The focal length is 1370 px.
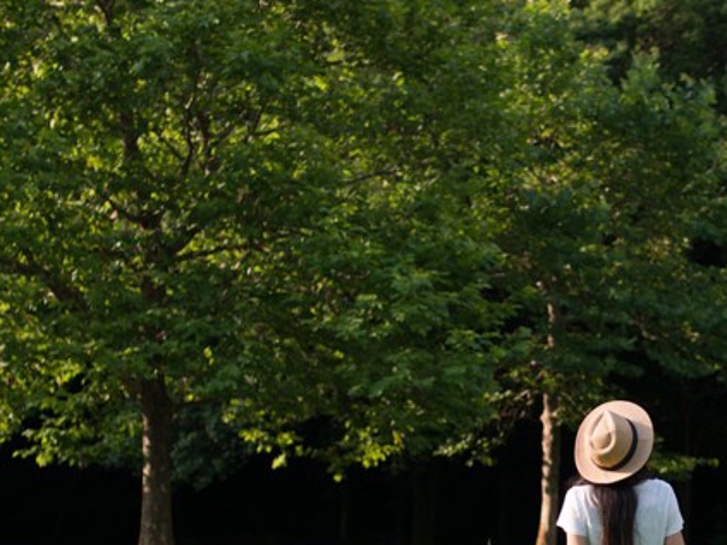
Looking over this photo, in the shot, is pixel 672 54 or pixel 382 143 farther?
pixel 672 54

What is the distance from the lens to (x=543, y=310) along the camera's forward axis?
2654 cm

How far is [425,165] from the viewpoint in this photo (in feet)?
72.3

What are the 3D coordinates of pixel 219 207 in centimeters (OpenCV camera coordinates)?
(-201, -91, 1933)

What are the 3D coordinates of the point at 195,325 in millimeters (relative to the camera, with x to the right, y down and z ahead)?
(-2259, 718, 18565)

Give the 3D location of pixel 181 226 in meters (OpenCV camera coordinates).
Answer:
(-2.63, -0.67, 20.06)

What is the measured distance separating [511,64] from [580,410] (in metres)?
6.74

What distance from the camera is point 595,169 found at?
26.2 metres

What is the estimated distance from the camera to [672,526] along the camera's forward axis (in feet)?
20.5

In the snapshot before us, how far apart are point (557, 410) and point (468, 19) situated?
805 centimetres

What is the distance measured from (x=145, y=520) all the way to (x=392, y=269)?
21.4 feet

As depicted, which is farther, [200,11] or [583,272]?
[583,272]

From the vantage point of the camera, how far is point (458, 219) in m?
21.0

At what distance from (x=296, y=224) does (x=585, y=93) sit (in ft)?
26.2

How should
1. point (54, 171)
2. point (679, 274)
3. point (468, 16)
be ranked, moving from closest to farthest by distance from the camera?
1. point (54, 171)
2. point (468, 16)
3. point (679, 274)

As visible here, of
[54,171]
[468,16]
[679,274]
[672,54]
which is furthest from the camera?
[672,54]

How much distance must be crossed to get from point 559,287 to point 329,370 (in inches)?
269

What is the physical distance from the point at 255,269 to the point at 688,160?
9.37 m

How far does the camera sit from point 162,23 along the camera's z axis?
61.4 ft

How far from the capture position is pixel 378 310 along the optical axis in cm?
1920

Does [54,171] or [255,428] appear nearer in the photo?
[54,171]

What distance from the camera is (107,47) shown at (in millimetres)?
19196

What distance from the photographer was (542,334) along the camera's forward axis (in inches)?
1048
